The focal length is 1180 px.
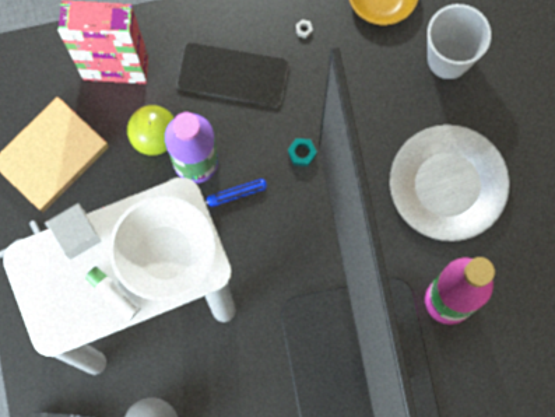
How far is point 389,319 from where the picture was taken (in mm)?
1031

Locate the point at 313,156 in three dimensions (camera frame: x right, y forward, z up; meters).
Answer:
(0.046, 1.508, 0.067)

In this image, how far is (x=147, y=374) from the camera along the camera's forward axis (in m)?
1.467

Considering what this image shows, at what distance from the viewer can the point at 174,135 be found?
4.547 feet

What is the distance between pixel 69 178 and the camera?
149.9 cm

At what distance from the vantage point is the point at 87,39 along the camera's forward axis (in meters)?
1.395

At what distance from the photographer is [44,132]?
59.51 inches

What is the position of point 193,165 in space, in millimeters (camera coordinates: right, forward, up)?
(-102, 1432, 52)

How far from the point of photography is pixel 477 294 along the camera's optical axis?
4.313ft

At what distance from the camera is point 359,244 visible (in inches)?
44.92

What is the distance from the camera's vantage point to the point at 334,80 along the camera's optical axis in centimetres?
109.5

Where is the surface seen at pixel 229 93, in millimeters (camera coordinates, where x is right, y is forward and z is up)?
(-62, 1535, 150)
